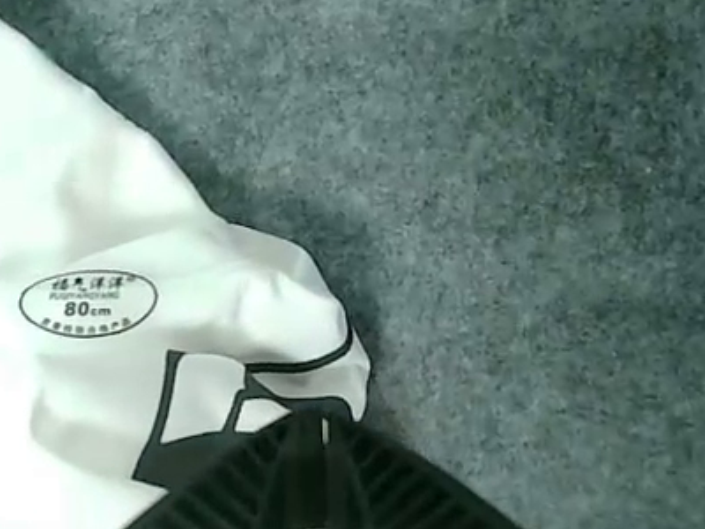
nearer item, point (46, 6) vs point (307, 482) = point (307, 482)
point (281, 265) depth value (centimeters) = 23.1
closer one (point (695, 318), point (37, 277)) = point (37, 277)
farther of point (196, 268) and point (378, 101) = point (378, 101)
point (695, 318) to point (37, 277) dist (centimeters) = 19.3
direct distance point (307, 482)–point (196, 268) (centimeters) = 10.1
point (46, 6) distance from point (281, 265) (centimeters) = 10.7
